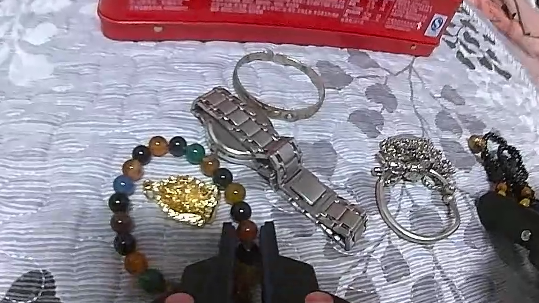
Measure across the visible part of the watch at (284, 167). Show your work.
Real span ≈ 9.0 cm
Edge pixels: (195, 100), (365, 227)
Span in pixels = √((365 - 195)² + (227 - 100)²) = 212 px
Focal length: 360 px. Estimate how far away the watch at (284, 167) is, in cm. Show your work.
Depth = focal length × real span / span in pixels = 360 × 9.0 / 212 = 15.3 cm
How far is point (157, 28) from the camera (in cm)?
18.1
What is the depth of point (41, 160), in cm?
12.7
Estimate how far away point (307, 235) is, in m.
0.133
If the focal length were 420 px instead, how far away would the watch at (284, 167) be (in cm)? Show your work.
Depth = focal length × real span / span in pixels = 420 × 9.0 / 212 = 17.8 cm
